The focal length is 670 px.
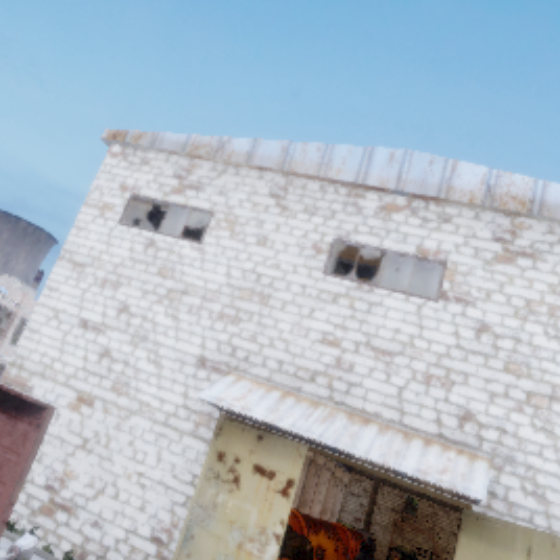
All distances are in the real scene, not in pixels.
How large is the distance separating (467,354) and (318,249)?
14.1 feet

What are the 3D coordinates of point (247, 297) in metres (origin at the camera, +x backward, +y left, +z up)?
(-18.13, 0.94, -0.35)

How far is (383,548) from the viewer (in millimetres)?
66966

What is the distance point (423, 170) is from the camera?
17911 millimetres

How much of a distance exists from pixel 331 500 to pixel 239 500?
1999 inches

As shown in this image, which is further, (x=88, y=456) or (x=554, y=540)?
(x=88, y=456)

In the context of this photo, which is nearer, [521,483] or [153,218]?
[521,483]

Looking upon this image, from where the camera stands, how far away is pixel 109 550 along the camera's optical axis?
662 inches

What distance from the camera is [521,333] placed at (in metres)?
16.4

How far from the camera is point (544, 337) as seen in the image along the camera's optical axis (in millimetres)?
16315

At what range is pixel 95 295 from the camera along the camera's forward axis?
19.2 m

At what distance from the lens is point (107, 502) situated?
17.2 metres

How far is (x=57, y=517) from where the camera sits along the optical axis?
17.3m

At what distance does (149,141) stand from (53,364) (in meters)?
7.16

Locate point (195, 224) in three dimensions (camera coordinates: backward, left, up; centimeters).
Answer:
(-2459, 320, 213)

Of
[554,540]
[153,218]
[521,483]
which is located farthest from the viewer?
[153,218]

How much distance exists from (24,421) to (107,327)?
8.31 metres

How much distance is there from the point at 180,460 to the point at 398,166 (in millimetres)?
9257

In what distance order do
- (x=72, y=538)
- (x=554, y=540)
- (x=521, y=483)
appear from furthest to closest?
(x=72, y=538), (x=521, y=483), (x=554, y=540)

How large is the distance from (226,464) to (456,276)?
7.03 metres

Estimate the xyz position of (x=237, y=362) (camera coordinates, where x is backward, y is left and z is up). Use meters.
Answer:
(-17.62, 1.19, -1.94)

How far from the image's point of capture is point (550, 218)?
55.4ft

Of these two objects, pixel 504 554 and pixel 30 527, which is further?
pixel 30 527
